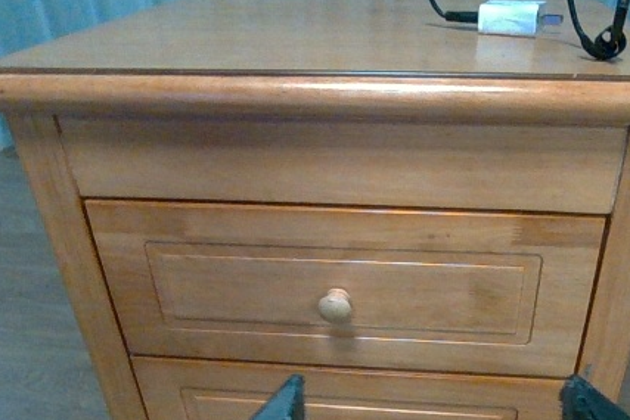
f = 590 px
[request] how far the knob seen at x=337, y=302 from gripper fingers
In millimetres, please. Return JSON.
[reply] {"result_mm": 325}
[request] need to line the fingers up with the top drawer seen at x=511, y=168, which way, left or right? Return JSON.
[reply] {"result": "right"}
